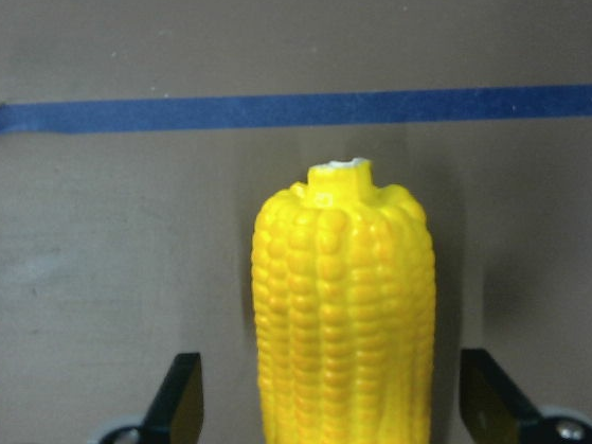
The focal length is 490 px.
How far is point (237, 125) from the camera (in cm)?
15.6
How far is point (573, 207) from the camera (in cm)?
16.2
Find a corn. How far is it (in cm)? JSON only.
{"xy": [345, 289], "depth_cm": 12.0}
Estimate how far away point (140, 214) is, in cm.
16.1
